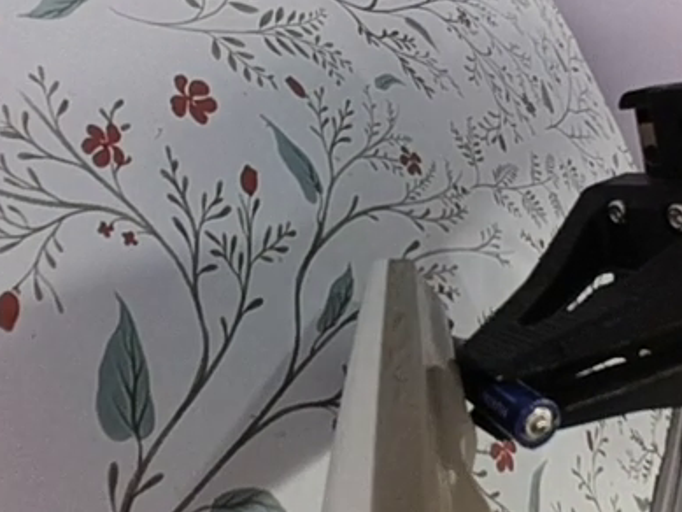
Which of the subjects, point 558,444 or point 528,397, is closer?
point 528,397

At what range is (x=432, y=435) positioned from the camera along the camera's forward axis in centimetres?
7.4

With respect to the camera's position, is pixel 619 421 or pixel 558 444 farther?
pixel 619 421

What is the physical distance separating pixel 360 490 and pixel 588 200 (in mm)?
116

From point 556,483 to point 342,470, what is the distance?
209 millimetres

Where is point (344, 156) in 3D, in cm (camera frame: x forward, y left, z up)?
(21.3, -0.1, 3.5)

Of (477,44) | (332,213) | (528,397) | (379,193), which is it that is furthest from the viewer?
(477,44)

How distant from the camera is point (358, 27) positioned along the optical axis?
0.253m

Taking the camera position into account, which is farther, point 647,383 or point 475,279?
point 475,279

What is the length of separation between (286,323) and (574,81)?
0.450 meters

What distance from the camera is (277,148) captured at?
189mm

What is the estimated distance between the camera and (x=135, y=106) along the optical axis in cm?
15.3

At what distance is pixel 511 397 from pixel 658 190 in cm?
7.0

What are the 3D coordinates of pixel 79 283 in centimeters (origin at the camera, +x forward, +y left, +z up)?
(12.6, 5.9, -0.6)

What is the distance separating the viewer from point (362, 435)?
0.245 feet

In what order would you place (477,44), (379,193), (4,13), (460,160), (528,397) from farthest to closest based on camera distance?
(477,44), (460,160), (379,193), (4,13), (528,397)

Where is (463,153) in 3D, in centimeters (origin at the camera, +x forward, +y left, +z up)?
(28.2, -5.9, 5.0)

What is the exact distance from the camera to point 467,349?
4.81 inches

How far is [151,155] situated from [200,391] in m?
0.062

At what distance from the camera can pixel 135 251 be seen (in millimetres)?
139

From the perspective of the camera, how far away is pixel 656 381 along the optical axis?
11.4 cm

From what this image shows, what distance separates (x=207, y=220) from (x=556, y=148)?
1.011ft

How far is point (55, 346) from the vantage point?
0.117 meters
